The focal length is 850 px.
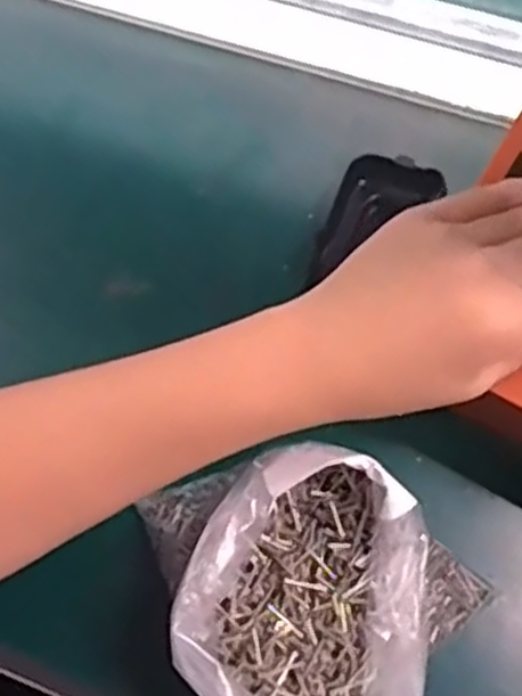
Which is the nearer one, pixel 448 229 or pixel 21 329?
pixel 448 229

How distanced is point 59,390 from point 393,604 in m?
0.154

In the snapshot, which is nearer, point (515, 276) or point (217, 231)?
point (515, 276)

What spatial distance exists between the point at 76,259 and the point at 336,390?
20.5cm

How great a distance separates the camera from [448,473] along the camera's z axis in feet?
1.346

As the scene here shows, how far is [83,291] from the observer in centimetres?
45.8

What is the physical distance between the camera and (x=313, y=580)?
0.359m

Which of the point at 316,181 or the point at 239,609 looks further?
the point at 316,181

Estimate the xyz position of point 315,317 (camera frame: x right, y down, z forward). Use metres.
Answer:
(0.020, -0.012, 0.318)

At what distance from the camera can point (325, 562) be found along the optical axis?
14.24 inches

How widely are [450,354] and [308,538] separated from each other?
109 millimetres

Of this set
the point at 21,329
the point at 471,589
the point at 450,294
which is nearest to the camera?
the point at 450,294

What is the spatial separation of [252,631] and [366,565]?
0.174 feet

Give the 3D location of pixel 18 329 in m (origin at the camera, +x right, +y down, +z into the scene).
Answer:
(-0.129, -0.010, 0.451)

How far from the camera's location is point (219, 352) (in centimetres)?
32.6

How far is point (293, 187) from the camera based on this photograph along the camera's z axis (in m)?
0.478

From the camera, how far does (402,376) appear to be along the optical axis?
0.309m

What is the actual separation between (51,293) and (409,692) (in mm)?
264

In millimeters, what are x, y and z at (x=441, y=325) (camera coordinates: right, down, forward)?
(63, -8, 299)

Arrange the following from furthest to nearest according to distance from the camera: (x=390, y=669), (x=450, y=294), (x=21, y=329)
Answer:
(x=21, y=329), (x=390, y=669), (x=450, y=294)

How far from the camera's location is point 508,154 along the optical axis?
38.4 cm

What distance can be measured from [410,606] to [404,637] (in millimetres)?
12

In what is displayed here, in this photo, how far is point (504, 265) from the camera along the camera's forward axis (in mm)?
309
